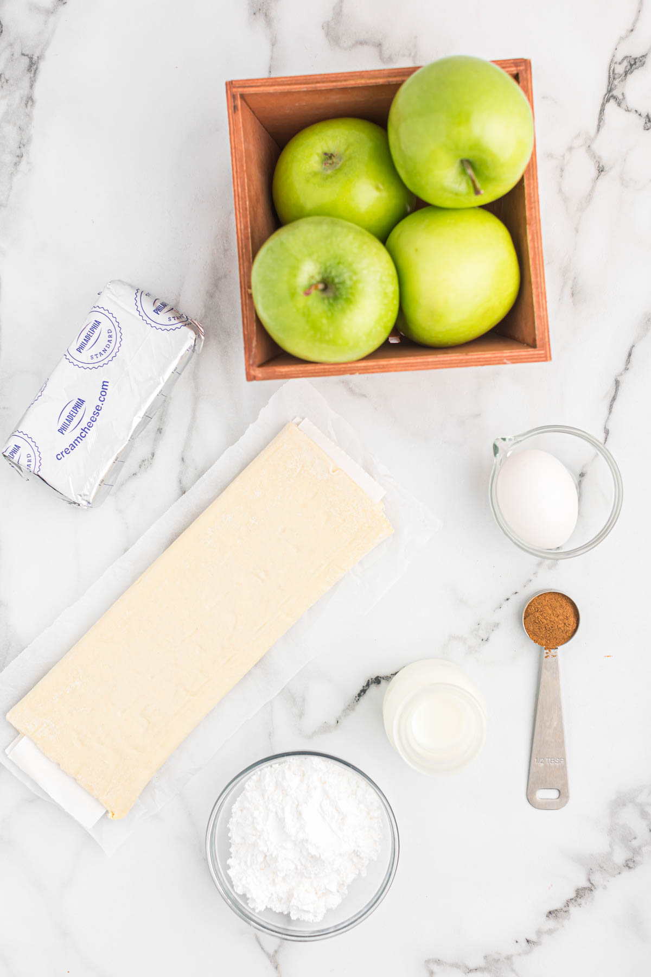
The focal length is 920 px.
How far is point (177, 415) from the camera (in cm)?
54.6
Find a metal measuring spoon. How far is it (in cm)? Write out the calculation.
Location: (549, 729)
Opposite edges: (548, 809), (549, 590)
Size in pixels = √((549 - 548)² + (809 - 590)²) = 219 px
Real size ≈ 12.9 cm
Distance = focal length × real size / size in pixels = 920 × 12.9 / 219 = 54.2 cm
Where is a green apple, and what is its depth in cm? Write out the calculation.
Location: (461, 131)
Opposite edges: (459, 57), (463, 205)
Size in pixels = √((463 - 459)² + (205 - 57)²) = 148 px
Real size ≈ 6.7 cm
Distance = focal length × real size / size in pixels = 920 × 6.7 / 148 = 41.6 cm
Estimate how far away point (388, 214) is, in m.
0.456
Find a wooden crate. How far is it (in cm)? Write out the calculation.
Location: (259, 220)
Opposite edges: (227, 97), (540, 361)
Size in pixels = √((540 - 227)² + (361 - 97)²) = 409 px
Real size ≈ 20.1 cm
Distance = focal length × real size / size in pixels = 920 × 20.1 / 409 = 45.2 cm
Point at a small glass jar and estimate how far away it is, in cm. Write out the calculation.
Location: (434, 716)
Opposite edges: (417, 661), (453, 772)
Size in pixels = √((453 - 417)² + (772 - 661)²) = 117 px
Real size ≈ 6.5 cm
Distance = focal length × real size / size in pixels = 920 × 6.5 / 117 = 51.1 cm
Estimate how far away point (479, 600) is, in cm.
54.8
